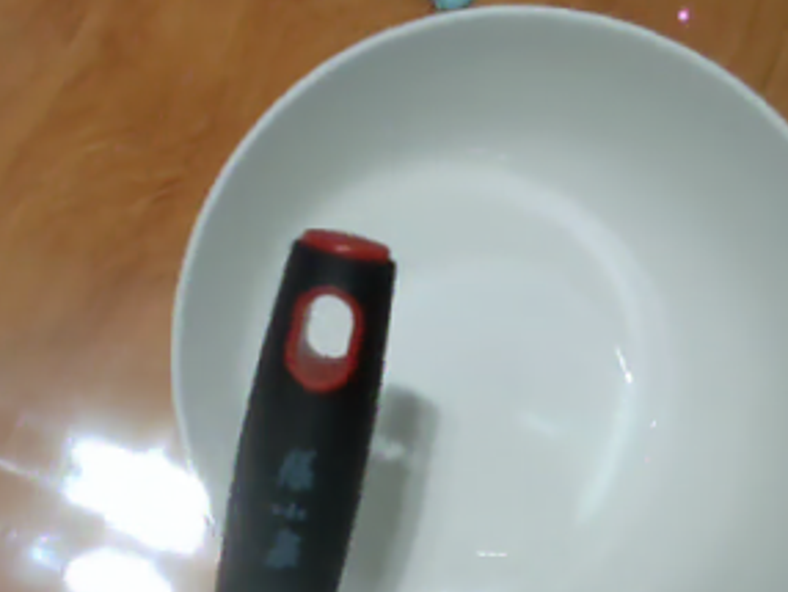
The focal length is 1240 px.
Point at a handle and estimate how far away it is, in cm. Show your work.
Location: (320, 375)
Opposite edges: (224, 539), (343, 565)
Size in pixels = sqrt((343 - 224)**2 + (565 - 539)**2) = 122 px
Actual size ~ 2.4 cm
Depth = focal length * actual size / size in pixels = 1240 * 2.4 / 122 = 24.4 cm
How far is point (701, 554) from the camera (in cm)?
35.6
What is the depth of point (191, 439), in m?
0.31
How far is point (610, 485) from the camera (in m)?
0.38
